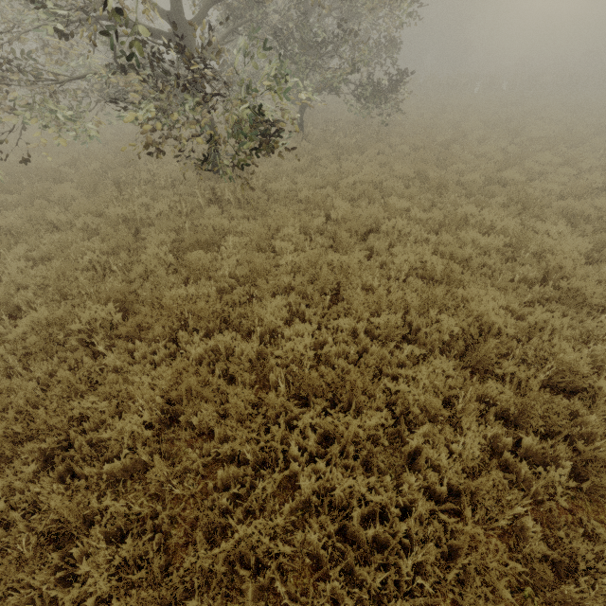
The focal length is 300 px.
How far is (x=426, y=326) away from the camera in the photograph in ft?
16.8

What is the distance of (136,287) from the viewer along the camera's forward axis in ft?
18.4

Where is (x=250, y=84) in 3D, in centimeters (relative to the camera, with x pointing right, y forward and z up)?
(-84, 485, 349)

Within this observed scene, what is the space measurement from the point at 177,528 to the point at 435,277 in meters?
5.57

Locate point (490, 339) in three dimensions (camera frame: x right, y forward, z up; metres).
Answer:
(2.68, 4.32, -0.52)

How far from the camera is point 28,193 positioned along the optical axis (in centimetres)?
877

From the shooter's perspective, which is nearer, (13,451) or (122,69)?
(13,451)

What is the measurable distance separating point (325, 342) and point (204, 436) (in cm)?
216

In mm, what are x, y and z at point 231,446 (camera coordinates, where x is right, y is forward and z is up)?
(-832, 3525, -1669)

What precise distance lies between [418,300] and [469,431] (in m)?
2.35

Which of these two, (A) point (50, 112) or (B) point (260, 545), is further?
(A) point (50, 112)

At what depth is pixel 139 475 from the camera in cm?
352

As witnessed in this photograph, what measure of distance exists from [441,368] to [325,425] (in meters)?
1.92

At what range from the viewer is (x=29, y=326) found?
16.4 ft

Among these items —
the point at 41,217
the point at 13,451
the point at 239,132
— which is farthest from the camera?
the point at 41,217

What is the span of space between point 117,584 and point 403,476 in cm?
275

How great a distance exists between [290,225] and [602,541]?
701 centimetres

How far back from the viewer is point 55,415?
355 cm

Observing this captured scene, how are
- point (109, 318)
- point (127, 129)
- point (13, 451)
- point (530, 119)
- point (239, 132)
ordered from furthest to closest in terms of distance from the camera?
point (530, 119), point (127, 129), point (239, 132), point (109, 318), point (13, 451)

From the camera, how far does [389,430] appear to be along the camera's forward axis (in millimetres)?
3736

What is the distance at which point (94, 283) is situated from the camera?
218 inches

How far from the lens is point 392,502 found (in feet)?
10.0

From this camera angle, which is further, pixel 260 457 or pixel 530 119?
pixel 530 119
